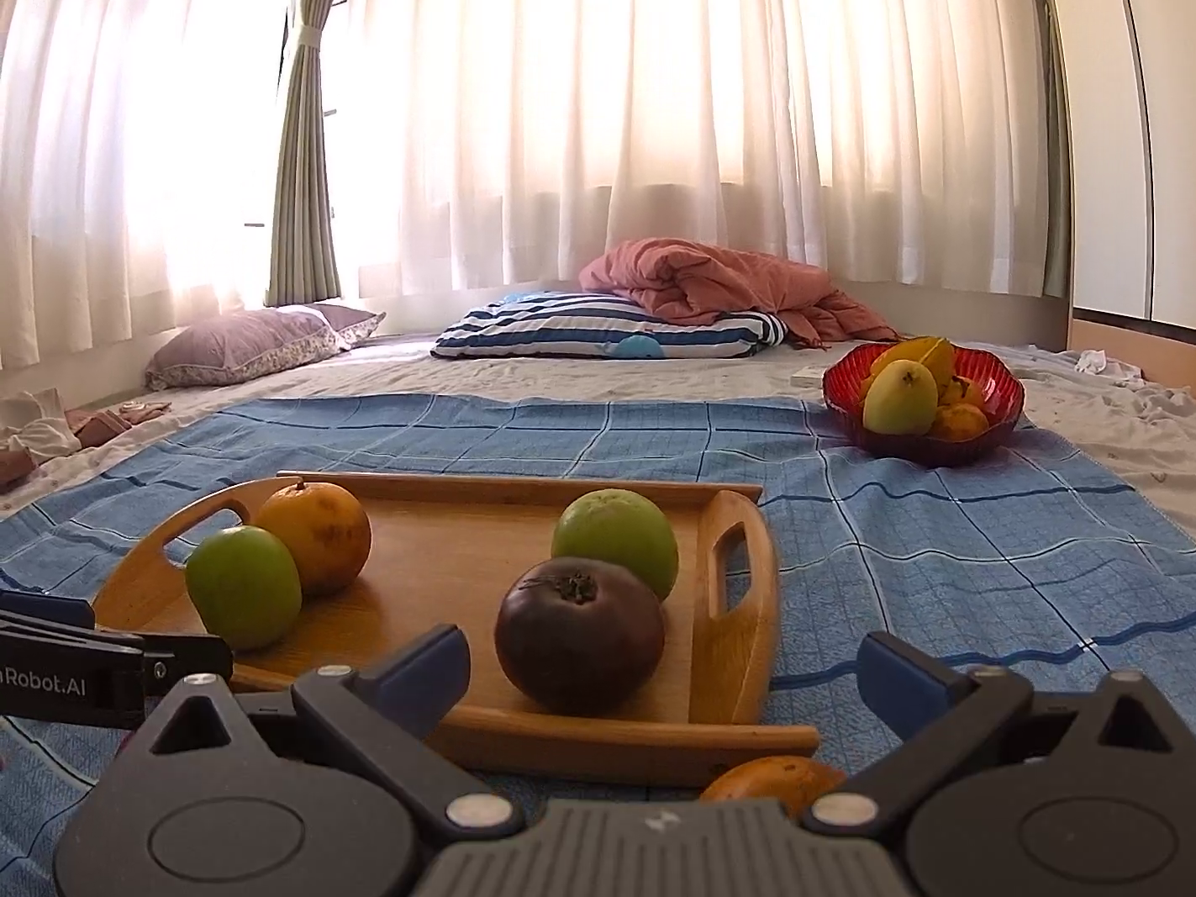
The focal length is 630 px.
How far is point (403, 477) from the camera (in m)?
0.429
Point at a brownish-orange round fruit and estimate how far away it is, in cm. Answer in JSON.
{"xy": [319, 523], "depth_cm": 27.9}
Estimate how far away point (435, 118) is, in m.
1.525
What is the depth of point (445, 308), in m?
1.730
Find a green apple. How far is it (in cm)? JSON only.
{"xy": [244, 591], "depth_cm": 22.5}
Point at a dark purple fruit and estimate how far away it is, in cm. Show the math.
Position in the image: (576, 625)
Edges: (497, 618), (661, 655)
Size in pixels = √((661 − 497)² + (655 − 618)²) = 168 px
True size ≈ 6.1 cm
Depth = focal length × true size / size in pixels = 630 × 6.1 / 168 = 22.9 cm
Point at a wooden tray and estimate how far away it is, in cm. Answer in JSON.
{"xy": [455, 541], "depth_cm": 36.7}
